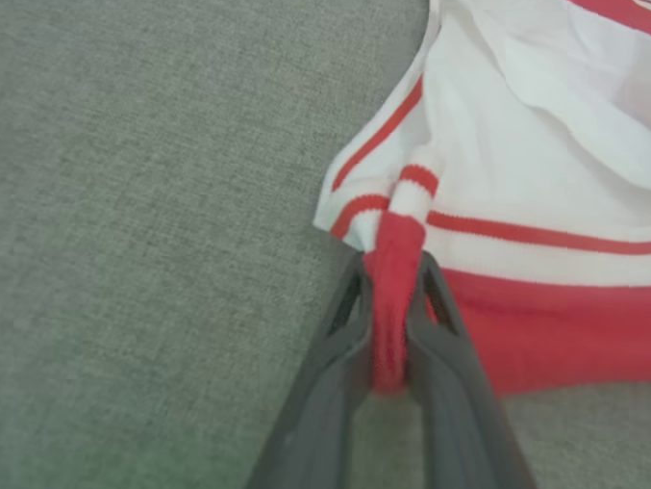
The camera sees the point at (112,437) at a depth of 97 mm.
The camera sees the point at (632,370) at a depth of 116 mm.
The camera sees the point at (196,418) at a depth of 101 mm.
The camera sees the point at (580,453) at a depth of 107 mm.
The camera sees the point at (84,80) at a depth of 138 mm.
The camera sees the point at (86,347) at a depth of 104 mm.
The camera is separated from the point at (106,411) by 99 mm.
